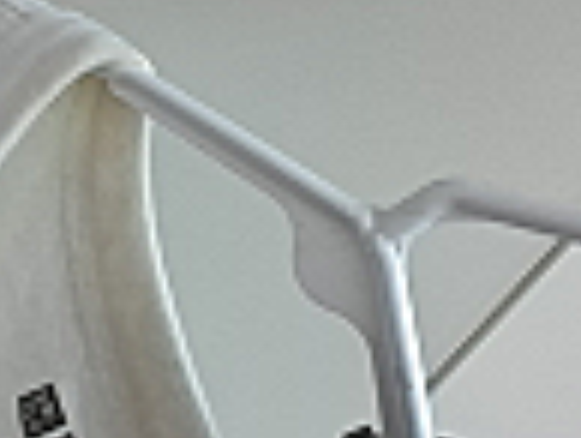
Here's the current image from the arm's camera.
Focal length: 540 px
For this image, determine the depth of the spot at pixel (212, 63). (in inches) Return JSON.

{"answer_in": 11.8}

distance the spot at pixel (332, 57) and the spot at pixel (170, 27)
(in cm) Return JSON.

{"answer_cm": 9.2}

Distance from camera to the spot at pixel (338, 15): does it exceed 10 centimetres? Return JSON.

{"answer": true}

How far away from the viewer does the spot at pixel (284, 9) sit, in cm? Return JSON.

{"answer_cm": 29.9}

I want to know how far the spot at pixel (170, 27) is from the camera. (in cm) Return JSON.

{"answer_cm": 30.1}

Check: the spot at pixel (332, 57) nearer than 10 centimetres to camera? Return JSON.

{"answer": false}

